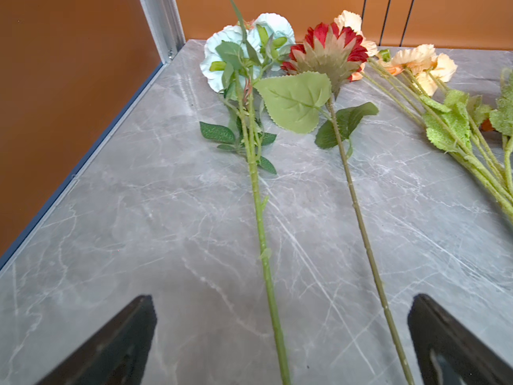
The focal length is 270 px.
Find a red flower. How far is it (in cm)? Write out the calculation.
Position in the image: (330, 52)
Edges: (303, 42), (357, 71)
Size in pixels = √((357 - 303)² + (71 - 42)²) = 61 px
True size ≈ 6.9 cm
Depth = focal length · true size / size in pixels = 270 · 6.9 / 61 = 30.5 cm
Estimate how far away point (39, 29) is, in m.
0.265
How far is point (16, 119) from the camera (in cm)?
24.9
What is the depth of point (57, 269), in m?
0.205
